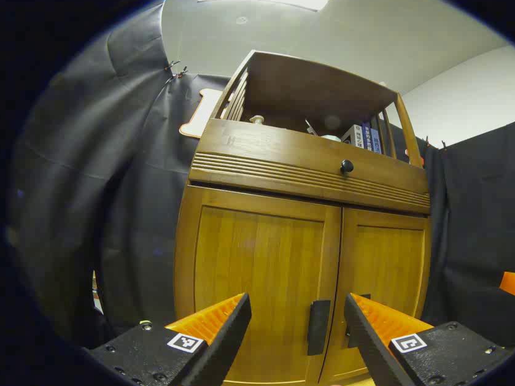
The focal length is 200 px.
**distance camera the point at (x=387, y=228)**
33.1cm

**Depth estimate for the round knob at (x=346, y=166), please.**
33.5cm

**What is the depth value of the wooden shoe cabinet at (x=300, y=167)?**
34.5cm

